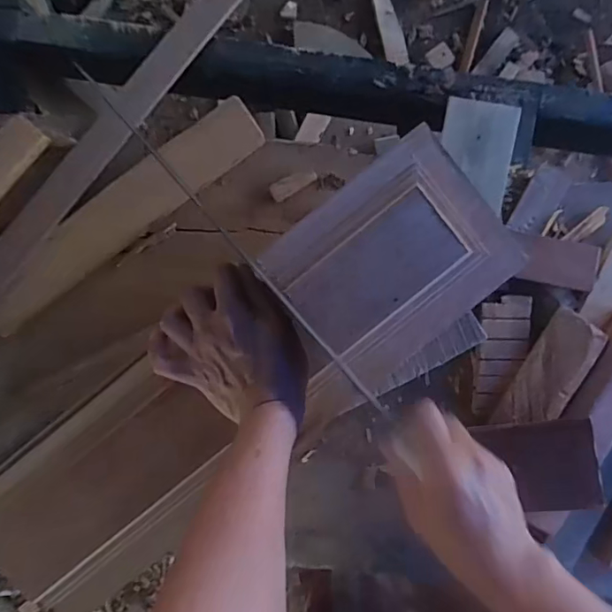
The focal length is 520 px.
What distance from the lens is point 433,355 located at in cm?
42.3

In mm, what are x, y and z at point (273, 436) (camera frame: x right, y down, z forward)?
(-21, 89, 345)

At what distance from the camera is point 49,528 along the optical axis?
434 millimetres

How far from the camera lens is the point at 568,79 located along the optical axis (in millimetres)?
1205

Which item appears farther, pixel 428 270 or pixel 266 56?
pixel 266 56

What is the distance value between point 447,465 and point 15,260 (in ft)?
1.487

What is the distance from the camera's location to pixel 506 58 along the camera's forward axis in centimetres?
118.5

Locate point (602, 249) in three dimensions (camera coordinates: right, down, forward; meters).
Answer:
(0.284, -0.052, 0.479)

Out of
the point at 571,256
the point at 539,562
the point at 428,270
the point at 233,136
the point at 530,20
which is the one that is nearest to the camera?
the point at 539,562

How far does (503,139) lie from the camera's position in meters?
0.495

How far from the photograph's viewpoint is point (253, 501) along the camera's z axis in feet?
1.005

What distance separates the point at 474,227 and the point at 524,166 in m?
0.159

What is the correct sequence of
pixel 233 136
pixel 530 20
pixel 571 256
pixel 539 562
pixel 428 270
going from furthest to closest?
1. pixel 530 20
2. pixel 233 136
3. pixel 571 256
4. pixel 428 270
5. pixel 539 562

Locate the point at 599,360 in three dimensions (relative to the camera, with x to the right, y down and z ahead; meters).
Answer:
(0.272, 0.051, 0.457)

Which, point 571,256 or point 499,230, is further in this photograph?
point 571,256

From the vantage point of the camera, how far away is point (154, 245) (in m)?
0.521

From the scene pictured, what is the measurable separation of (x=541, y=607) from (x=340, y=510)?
23.7 cm

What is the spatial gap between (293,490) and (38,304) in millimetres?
314

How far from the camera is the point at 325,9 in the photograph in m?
1.223

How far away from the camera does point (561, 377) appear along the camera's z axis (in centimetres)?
45.5

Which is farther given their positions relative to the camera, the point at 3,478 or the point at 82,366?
the point at 82,366

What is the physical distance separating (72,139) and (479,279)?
0.409m

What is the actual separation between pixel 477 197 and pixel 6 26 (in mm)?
499
